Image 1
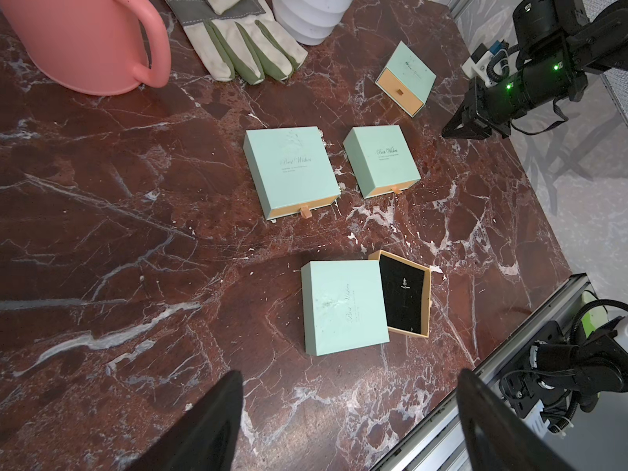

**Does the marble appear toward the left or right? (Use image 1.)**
left

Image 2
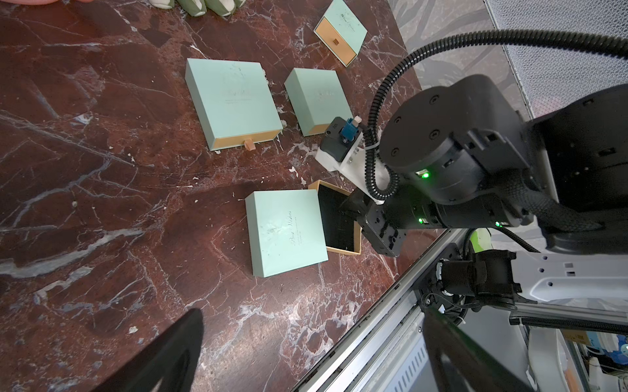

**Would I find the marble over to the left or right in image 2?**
left

